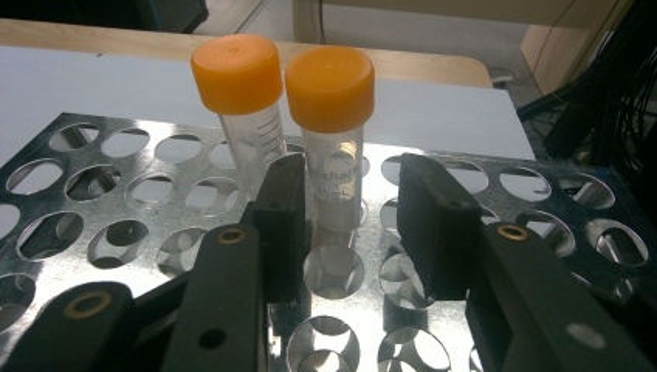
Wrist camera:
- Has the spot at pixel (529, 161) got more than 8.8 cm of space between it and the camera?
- Yes.
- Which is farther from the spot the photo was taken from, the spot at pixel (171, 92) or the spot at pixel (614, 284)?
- The spot at pixel (171, 92).
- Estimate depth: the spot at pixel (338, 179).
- Roughly 9.4 cm.
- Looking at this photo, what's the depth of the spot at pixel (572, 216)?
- Roughly 12.0 cm.
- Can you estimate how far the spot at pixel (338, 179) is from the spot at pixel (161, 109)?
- Roughly 24.0 cm.
